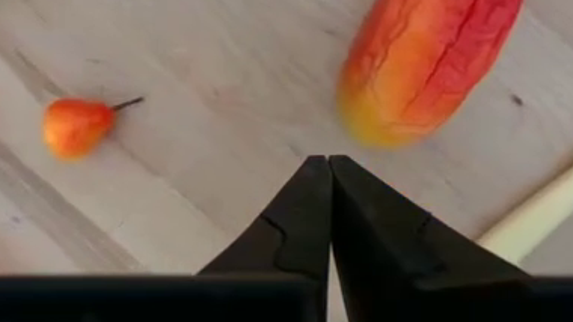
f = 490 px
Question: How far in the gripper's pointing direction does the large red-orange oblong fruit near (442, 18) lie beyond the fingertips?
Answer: 0.089 meters or so.

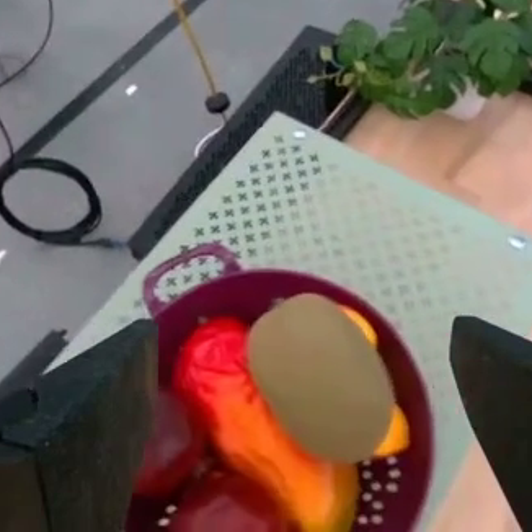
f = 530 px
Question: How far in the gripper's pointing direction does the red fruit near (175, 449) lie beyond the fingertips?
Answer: 0.077 meters or so.

